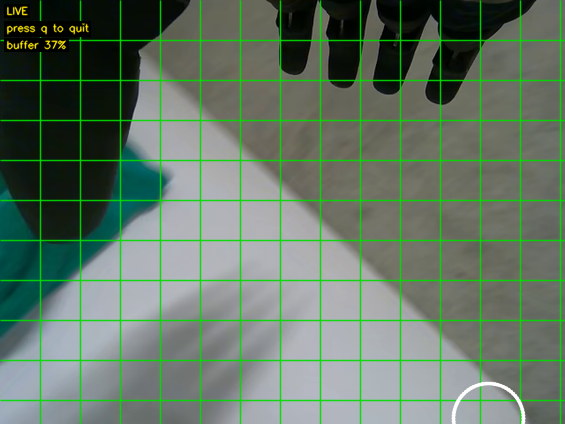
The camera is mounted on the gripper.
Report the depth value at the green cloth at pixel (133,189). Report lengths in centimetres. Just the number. 41.1
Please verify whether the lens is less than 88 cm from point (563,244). yes
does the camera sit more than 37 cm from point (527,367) yes
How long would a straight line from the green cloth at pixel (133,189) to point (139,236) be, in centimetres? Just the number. 7.4
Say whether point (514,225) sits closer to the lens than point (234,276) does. no
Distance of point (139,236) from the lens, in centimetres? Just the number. 36.5
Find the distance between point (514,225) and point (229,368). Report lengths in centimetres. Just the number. 51.3
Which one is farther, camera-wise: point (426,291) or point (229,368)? point (426,291)
